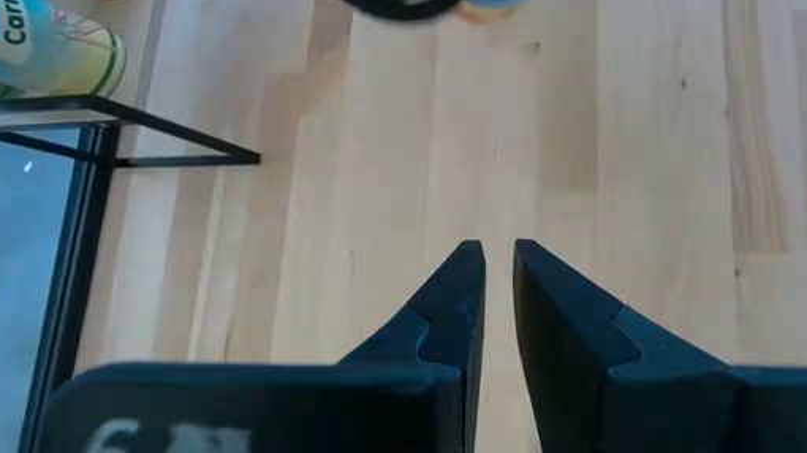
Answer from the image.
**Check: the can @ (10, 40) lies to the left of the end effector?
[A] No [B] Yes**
[B] Yes

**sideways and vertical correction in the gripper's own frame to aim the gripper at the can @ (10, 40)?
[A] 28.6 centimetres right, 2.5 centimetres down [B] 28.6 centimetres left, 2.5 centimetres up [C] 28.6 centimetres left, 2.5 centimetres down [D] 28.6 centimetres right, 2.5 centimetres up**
[B] 28.6 centimetres left, 2.5 centimetres up

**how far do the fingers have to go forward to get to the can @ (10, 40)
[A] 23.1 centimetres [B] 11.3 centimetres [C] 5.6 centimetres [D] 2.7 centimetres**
[A] 23.1 centimetres

